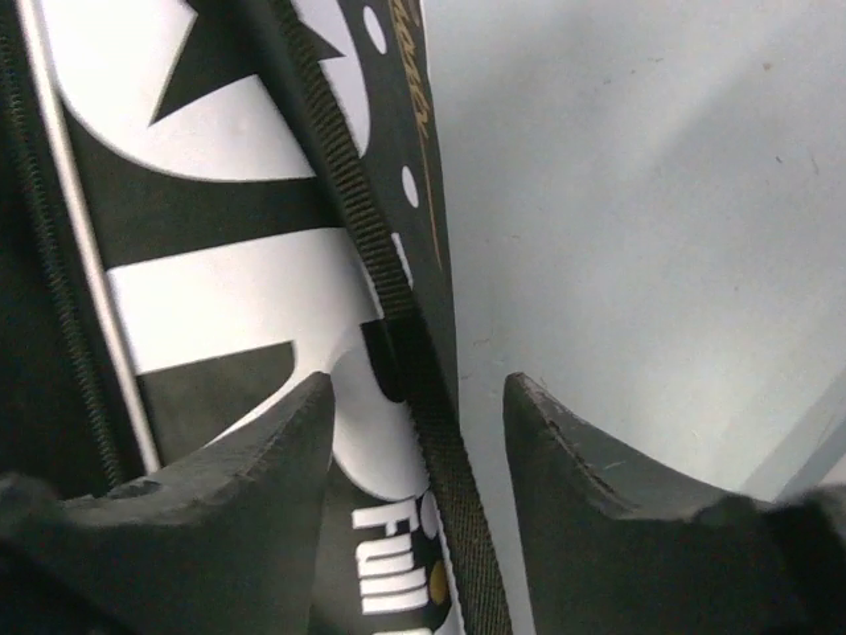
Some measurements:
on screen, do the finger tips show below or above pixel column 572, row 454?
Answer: above
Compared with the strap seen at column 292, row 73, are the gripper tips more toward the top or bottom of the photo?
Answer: bottom
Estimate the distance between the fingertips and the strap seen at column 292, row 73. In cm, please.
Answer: roughly 8.9 cm
